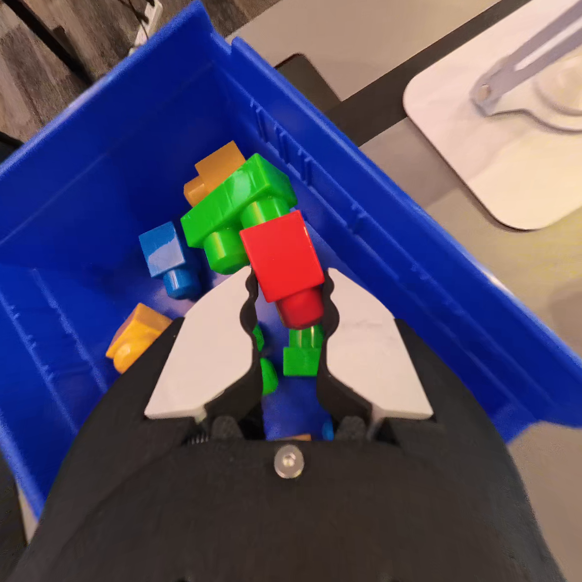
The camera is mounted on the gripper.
### How far is the red one-stud block at (280, 255) from where the picture was taken?
A: 11.8 centimetres
B: 8.3 centimetres
C: 16.8 centimetres
A

### How far from the camera would you say the green two-stud block at (239, 195) is?
A: 30.1 centimetres
B: 14.3 centimetres
B

### Does the blue bin at (362, 201) sit beyond the 6 centimetres mark from the camera?
A: No
B: Yes
B

